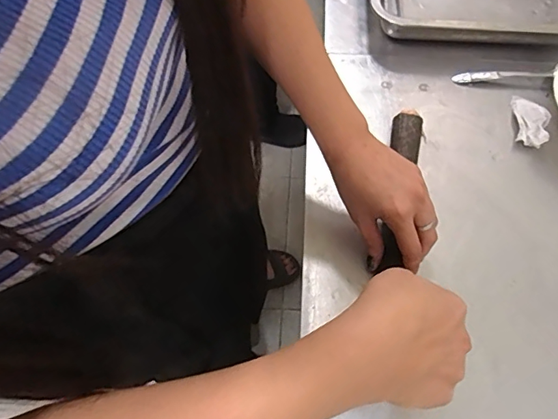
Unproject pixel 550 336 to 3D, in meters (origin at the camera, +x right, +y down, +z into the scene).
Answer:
(0.253, 0.118, 0.425)

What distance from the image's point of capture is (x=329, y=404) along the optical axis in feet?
0.820

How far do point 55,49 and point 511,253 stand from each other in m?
0.444

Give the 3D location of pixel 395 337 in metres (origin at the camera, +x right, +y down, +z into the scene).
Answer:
(0.065, 0.070, 0.258)

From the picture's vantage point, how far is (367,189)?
0.399 metres

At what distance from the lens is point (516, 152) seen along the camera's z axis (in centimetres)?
51.7

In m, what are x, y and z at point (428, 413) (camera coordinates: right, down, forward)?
(0.128, 0.173, 0.401)

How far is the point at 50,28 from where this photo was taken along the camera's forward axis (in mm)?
152

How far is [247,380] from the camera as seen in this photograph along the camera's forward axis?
0.250 meters

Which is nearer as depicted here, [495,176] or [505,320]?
[505,320]

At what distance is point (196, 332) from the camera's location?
48.4cm

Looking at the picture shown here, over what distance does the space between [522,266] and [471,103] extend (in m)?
0.205

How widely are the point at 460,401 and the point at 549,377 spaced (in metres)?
0.087

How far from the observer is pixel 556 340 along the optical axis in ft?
1.388

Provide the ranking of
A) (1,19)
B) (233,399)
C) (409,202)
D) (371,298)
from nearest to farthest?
(1,19)
(233,399)
(371,298)
(409,202)

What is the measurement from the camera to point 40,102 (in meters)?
0.153

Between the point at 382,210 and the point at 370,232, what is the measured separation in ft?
0.122

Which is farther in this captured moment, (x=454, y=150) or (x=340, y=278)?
(x=454, y=150)

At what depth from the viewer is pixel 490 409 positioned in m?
0.403

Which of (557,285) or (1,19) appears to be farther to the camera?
(557,285)

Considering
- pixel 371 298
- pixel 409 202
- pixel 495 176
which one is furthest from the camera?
pixel 495 176

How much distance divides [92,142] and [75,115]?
11 millimetres

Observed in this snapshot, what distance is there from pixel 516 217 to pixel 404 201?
16.9 centimetres
